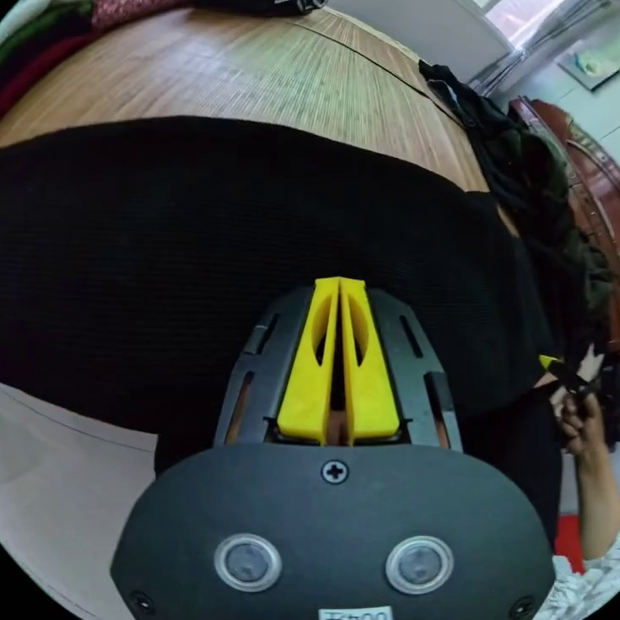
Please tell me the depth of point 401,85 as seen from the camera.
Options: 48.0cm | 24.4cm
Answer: 48.0cm
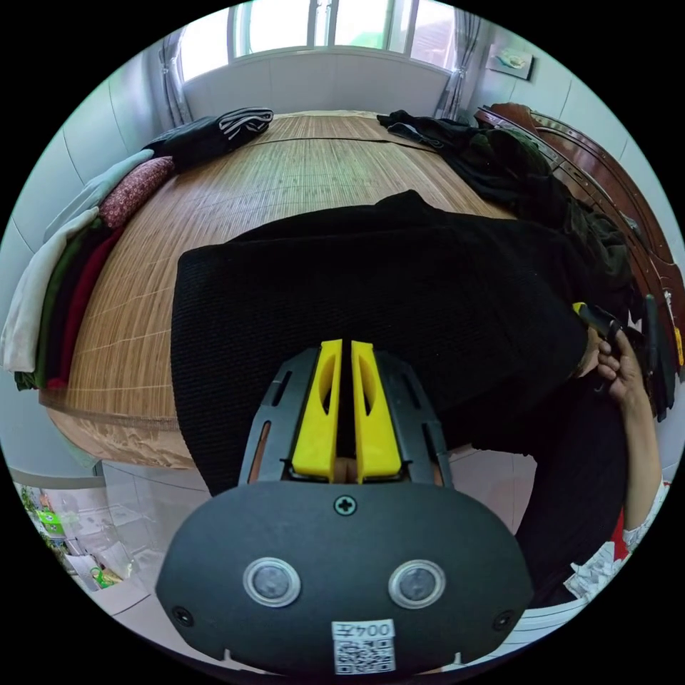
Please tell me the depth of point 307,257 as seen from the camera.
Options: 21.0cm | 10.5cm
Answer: 21.0cm
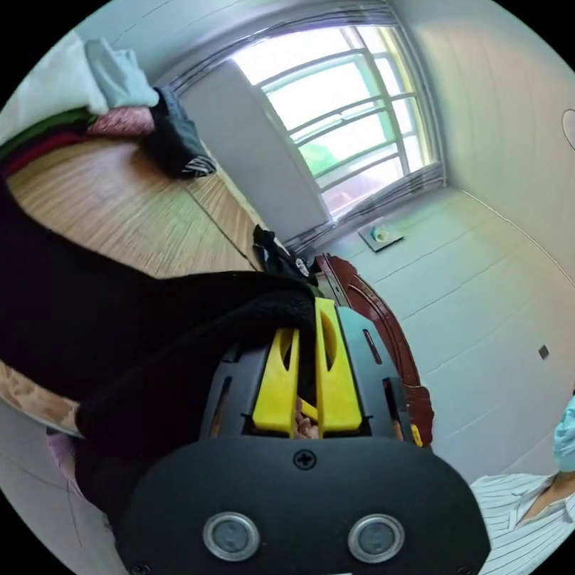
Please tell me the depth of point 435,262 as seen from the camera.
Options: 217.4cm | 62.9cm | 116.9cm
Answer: 217.4cm
